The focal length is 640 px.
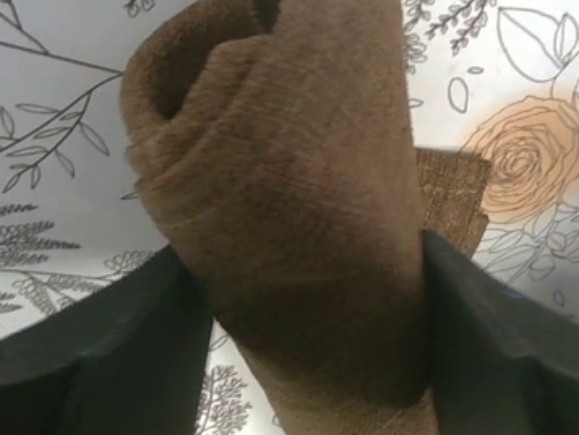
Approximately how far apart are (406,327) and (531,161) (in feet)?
0.218

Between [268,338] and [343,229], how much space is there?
0.087 ft

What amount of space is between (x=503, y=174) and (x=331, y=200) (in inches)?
2.98

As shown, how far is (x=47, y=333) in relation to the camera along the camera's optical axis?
0.086m

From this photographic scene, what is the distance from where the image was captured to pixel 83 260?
0.148m

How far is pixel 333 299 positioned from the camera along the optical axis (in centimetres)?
11.4

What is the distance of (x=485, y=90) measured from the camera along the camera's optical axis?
0.146 metres

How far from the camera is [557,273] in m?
0.192

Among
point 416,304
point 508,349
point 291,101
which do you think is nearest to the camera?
point 508,349

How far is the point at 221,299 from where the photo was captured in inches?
4.54

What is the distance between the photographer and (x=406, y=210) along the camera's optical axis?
11.9cm

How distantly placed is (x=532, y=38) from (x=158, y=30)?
0.274 feet

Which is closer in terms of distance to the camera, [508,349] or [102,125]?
[508,349]

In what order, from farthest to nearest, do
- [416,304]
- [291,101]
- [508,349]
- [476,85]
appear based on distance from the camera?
[476,85] → [416,304] → [291,101] → [508,349]

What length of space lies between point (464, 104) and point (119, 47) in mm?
79

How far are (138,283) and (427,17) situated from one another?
79mm

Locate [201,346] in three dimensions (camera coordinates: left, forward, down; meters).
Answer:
(0.017, 0.129, 0.025)

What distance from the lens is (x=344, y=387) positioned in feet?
0.414

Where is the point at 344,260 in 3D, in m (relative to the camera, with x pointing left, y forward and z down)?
(-0.010, 0.110, 0.007)

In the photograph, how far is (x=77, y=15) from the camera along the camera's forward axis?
11.5 centimetres

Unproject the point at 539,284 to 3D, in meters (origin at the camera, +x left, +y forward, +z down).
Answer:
(-0.076, 0.193, 0.020)

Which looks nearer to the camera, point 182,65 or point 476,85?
point 182,65
